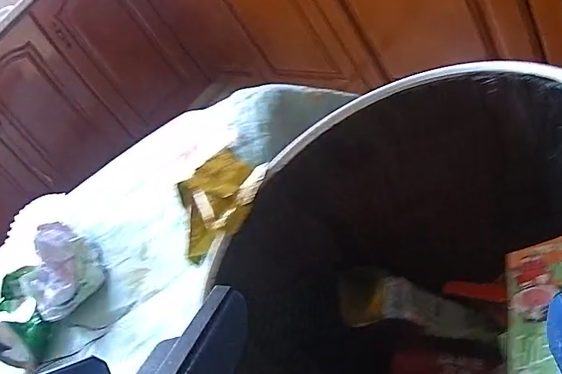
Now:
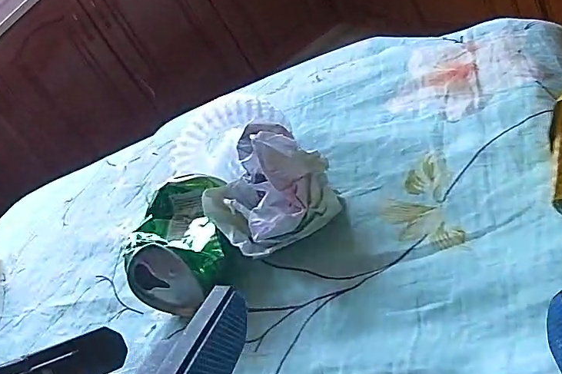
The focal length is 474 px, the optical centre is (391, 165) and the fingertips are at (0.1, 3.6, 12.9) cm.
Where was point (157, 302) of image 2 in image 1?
[9, 360]
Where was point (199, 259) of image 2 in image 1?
[25, 327]
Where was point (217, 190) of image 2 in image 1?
[29, 275]
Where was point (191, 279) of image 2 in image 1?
[21, 342]
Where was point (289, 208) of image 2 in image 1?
[63, 283]
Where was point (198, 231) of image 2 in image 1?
[25, 306]
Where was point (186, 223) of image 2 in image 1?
[21, 301]
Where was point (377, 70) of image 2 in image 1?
[146, 157]
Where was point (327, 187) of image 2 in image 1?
[91, 263]
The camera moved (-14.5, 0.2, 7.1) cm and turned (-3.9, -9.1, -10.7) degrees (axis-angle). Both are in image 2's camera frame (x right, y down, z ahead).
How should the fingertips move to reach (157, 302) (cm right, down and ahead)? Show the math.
In image 1: (9, 360)
Lens distortion: too large to triangulate
Estimated depth ≈ 24.1 cm
Right of the camera ≈ -13.4 cm
Down from the camera ≈ 7.9 cm
From the fingertips = (right, down, depth) - fingertips = (-13.4, 7.9, 24.1) - (0.1, 3.6, 12.9) = (-13.5, 4.3, 11.2) cm
Is that point where the fingertips would close? no
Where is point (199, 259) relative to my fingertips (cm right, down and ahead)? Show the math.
In image 1: (25, 327)
Lens distortion: too large to triangulate
Estimated depth ≈ 24.3 cm
Right of the camera ≈ -10.6 cm
Down from the camera ≈ 5.2 cm
From the fingertips = (right, down, depth) - fingertips = (-10.6, 5.2, 24.3) - (0.1, 3.6, 12.9) = (-10.7, 1.6, 11.4) cm
Is that point where the fingertips would close? no
